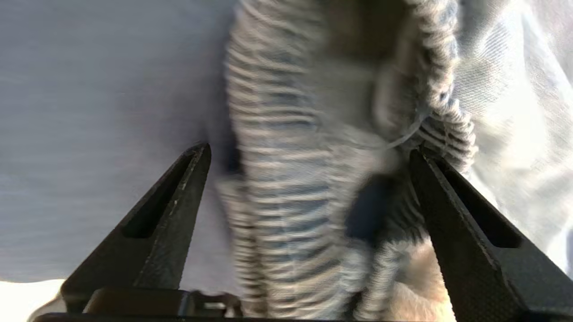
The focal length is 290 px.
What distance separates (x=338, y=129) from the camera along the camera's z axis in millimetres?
133

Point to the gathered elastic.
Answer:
(287, 188)
